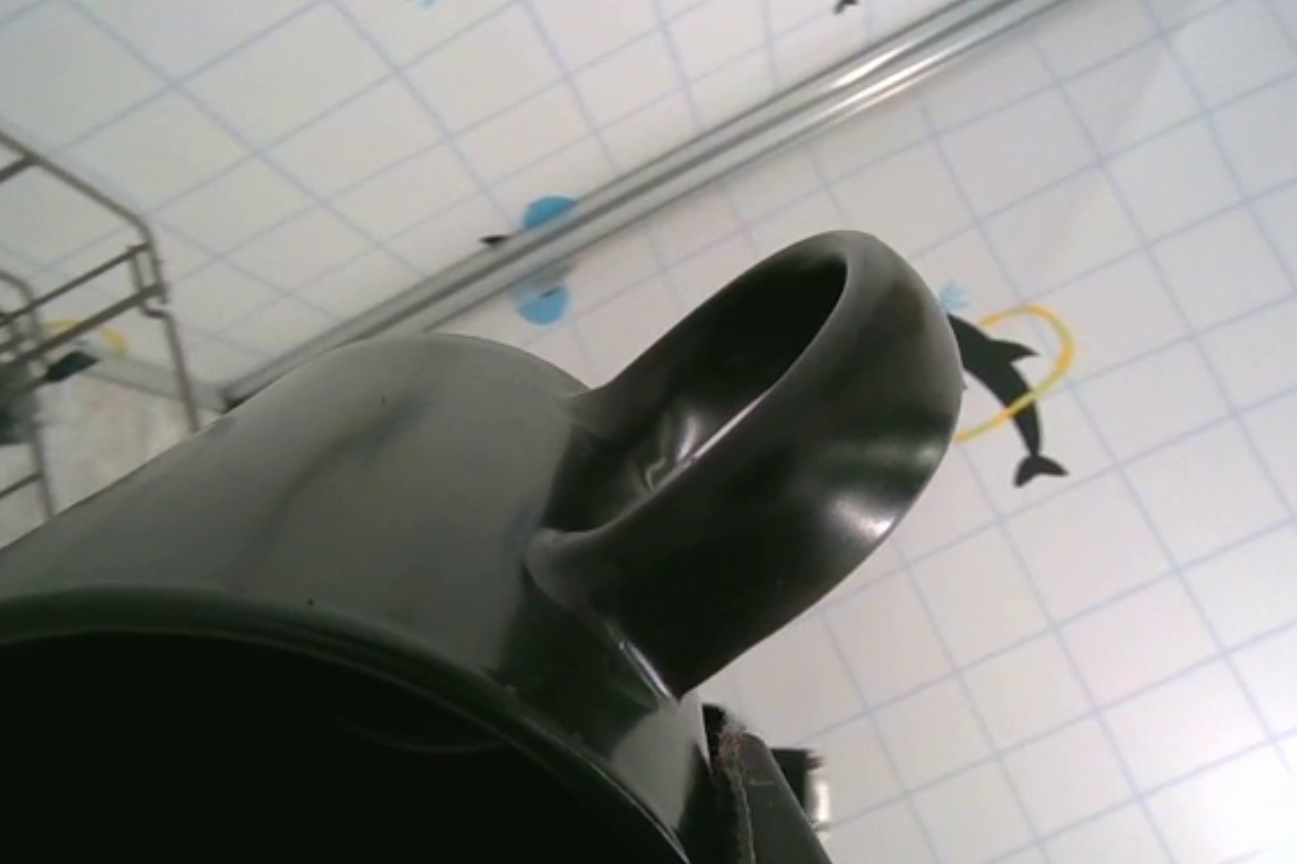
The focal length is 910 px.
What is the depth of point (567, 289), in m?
0.758
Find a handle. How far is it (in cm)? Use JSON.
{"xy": [768, 443], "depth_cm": 7.6}
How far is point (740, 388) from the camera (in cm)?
12.5
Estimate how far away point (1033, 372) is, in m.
0.682
